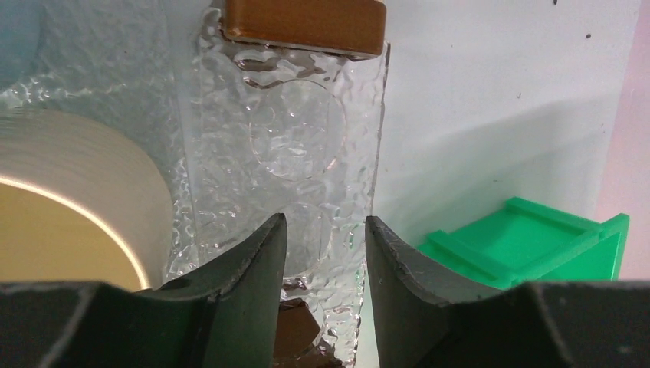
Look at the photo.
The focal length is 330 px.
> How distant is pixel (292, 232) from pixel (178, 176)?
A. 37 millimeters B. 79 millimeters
B
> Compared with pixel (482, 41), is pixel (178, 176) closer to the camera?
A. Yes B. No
A
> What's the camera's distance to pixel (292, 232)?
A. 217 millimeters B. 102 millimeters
A
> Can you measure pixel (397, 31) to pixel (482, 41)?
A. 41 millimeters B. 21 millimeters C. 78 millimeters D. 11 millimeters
C
